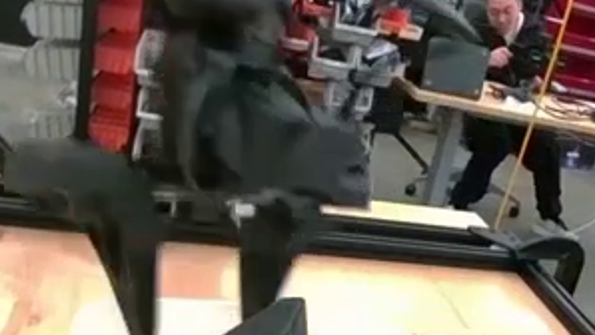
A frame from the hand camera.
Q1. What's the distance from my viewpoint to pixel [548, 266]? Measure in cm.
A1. 73.1 cm

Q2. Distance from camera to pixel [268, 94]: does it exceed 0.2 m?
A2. yep

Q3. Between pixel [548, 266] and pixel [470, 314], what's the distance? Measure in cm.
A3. 17.0 cm

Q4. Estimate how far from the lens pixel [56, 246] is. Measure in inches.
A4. 24.1 in

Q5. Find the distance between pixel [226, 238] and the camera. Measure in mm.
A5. 677 mm

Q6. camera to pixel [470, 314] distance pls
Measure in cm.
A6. 62.0 cm

